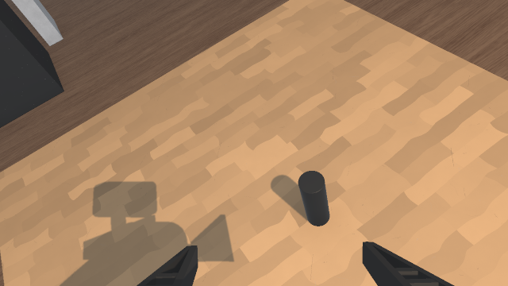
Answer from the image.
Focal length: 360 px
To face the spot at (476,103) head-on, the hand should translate 28.9 cm right and 6.6 cm up.
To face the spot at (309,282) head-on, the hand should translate 5.2 cm right and 12.8 cm down.
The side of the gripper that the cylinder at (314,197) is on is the right.
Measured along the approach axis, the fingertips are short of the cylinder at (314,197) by 21.6 cm.
